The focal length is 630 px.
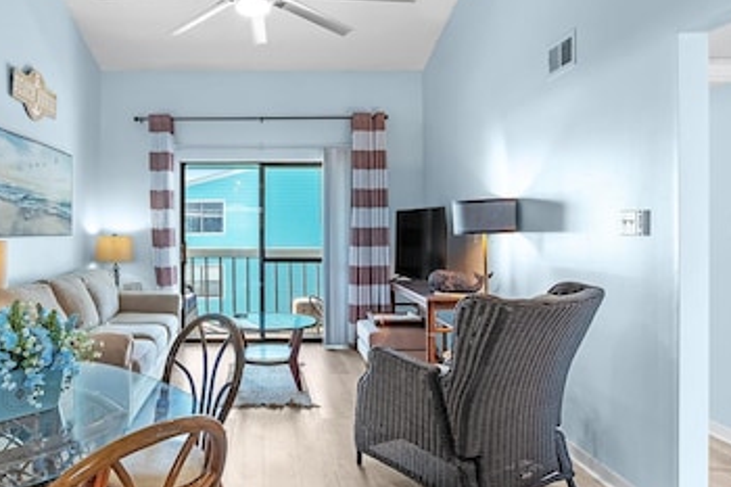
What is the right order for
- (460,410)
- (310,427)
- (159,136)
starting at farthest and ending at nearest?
(159,136), (310,427), (460,410)

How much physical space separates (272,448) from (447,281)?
1823mm

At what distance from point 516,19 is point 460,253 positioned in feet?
5.95

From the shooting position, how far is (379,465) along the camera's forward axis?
3476 millimetres

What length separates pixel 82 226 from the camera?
568 cm

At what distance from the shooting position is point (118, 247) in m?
5.64

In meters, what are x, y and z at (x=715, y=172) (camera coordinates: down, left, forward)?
(-0.42, -1.92, 3.91)

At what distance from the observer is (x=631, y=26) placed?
3108 mm

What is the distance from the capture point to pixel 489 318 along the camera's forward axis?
262cm

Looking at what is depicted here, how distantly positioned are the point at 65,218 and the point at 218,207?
6.45ft

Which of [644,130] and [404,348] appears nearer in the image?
[644,130]

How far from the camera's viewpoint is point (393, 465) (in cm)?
313

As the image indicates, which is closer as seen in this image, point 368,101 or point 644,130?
point 644,130

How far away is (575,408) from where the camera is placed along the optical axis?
12.4ft

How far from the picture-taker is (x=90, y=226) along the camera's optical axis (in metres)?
5.92

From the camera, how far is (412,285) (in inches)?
220

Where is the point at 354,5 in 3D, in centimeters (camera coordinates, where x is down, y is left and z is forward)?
(-208, 11, 539)

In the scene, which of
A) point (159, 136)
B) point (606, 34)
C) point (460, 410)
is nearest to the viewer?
point (460, 410)

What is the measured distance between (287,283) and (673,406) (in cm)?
457

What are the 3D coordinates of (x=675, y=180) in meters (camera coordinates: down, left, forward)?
(-0.28, -1.26, 2.87)

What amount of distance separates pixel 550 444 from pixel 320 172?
13.6 feet

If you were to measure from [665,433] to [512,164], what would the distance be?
6.87 feet

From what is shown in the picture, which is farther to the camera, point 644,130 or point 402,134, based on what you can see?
point 402,134
